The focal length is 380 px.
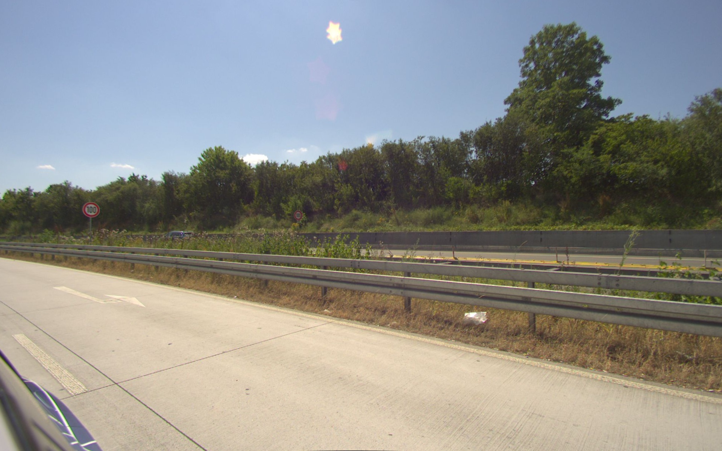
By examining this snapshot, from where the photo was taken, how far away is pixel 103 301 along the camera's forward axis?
333 inches

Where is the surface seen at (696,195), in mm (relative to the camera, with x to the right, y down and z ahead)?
(15557, -1287, 17094)

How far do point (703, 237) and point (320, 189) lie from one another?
24.0m

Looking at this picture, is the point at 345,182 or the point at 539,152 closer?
the point at 539,152

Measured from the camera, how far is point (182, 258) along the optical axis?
12.3 m

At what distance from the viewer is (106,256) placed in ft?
48.5

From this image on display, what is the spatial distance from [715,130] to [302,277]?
68.9 feet

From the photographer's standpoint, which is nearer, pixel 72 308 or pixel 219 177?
pixel 72 308

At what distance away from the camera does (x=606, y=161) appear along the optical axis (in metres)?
18.9

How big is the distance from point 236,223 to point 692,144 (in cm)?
3410

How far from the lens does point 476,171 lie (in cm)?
2538

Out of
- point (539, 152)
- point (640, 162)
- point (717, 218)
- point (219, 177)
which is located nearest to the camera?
point (717, 218)

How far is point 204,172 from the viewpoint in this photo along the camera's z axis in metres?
42.9

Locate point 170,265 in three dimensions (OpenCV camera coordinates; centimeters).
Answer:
(-556, 122, 1128)

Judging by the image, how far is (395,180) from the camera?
2797 cm

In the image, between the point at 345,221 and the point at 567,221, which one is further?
the point at 345,221

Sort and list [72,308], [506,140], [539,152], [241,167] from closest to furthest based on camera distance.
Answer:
[72,308], [539,152], [506,140], [241,167]

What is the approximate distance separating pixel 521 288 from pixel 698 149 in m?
19.8

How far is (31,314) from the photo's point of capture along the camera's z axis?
6.91 metres

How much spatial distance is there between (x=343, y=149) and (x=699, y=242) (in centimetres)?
2350

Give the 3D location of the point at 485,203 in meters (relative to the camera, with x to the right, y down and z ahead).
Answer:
(8.05, -1.23, 23.20)

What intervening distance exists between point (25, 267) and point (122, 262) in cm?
763

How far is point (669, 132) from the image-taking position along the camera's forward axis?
19.5 meters
